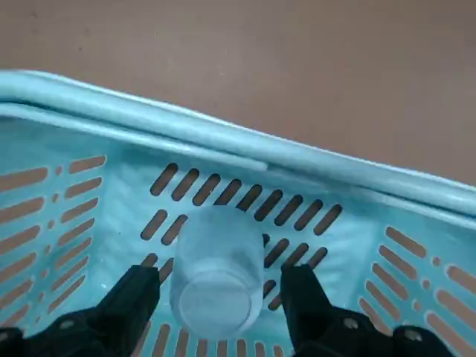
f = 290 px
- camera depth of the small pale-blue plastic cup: 17 centimeters
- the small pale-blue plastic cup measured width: 6 centimeters
